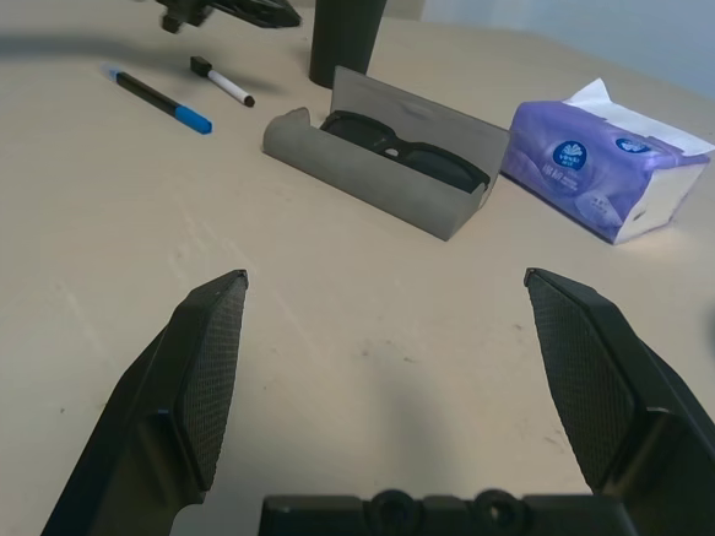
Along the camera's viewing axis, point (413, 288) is 0.275 meters out.
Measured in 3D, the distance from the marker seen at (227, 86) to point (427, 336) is 0.329 meters.
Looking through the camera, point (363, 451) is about 0.189 meters away.
